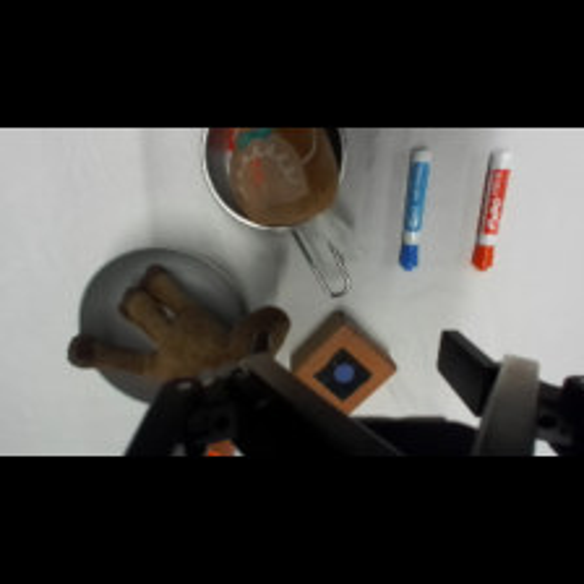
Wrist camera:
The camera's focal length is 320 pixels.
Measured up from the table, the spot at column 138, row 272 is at 1.6 cm.
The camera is 36.2 cm above the table.
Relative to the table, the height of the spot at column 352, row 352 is 3.7 cm.
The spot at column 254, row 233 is 0.0 cm above the table.
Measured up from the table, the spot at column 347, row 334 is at 3.7 cm.
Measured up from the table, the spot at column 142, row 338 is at 1.7 cm.
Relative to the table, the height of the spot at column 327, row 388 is 3.6 cm.
